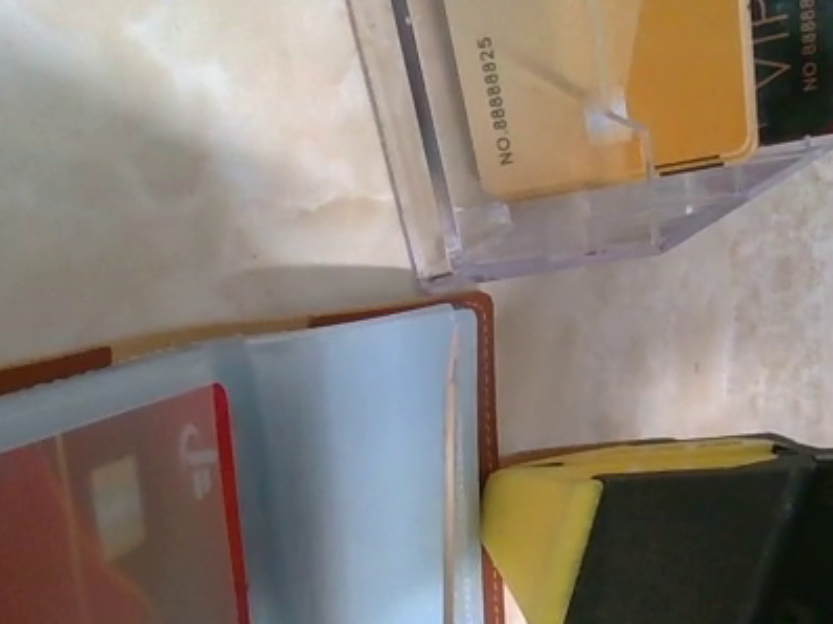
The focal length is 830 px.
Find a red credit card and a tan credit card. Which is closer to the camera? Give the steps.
Red credit card: pixel (82, 551), depth ≈ 10.3 cm
Tan credit card: pixel (584, 84), depth ≈ 16.0 cm
Comparison: 10.3 < 16.0
Closer to the camera: red credit card
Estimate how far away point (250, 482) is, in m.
0.133
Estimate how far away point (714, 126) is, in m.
0.159
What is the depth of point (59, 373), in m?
0.112
